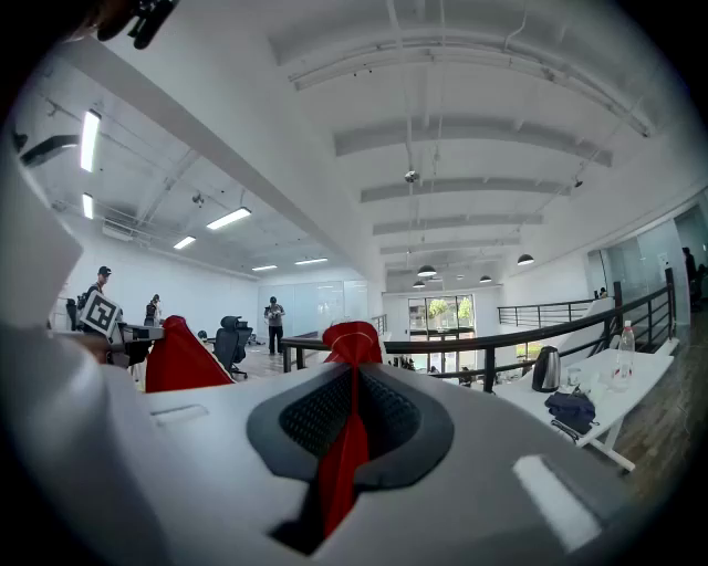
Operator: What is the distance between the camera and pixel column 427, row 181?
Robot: around 3.07 m
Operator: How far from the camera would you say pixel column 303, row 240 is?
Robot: around 5.80 m
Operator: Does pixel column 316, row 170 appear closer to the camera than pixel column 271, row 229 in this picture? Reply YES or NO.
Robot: YES
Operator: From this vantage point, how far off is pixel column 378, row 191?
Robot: around 3.45 m
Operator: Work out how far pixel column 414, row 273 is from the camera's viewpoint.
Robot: around 7.19 m
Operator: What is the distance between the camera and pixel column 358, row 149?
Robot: around 2.11 m
